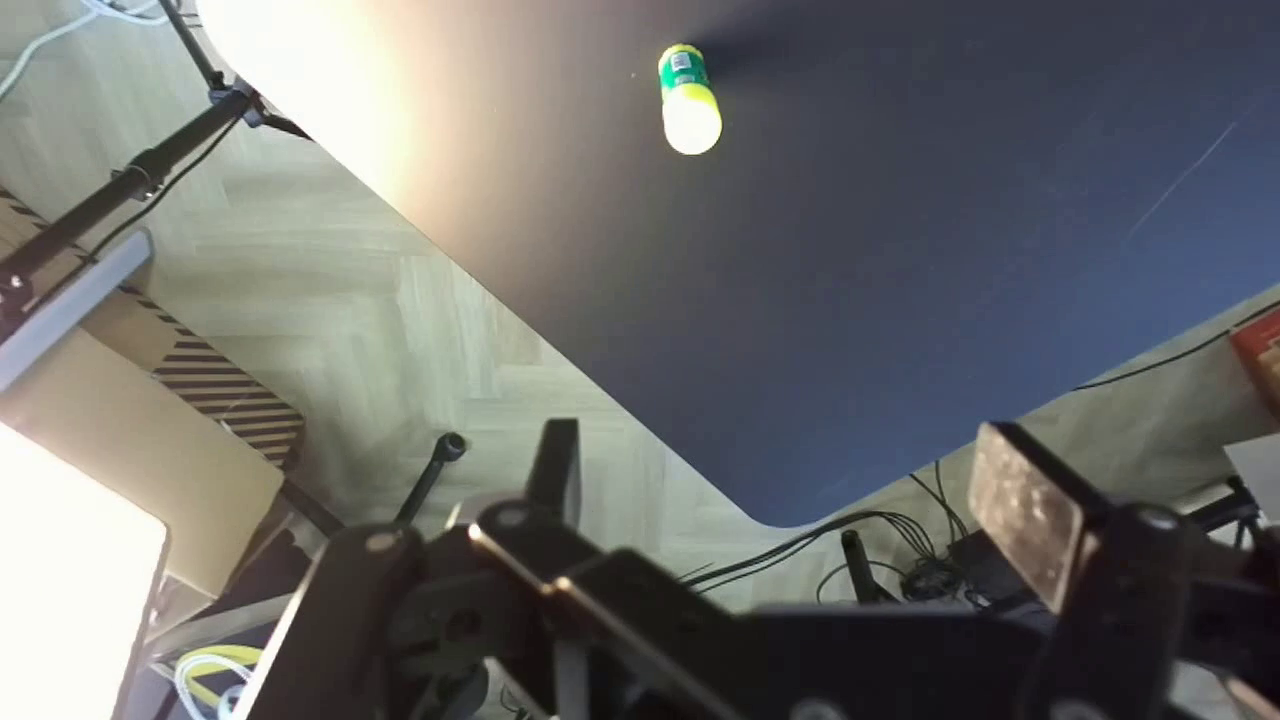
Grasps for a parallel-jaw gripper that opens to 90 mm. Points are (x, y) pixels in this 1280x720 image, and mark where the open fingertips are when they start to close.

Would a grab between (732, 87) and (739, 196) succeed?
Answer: No

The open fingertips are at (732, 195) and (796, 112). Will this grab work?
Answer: No

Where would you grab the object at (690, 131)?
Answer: [[646, 118], [732, 98]]

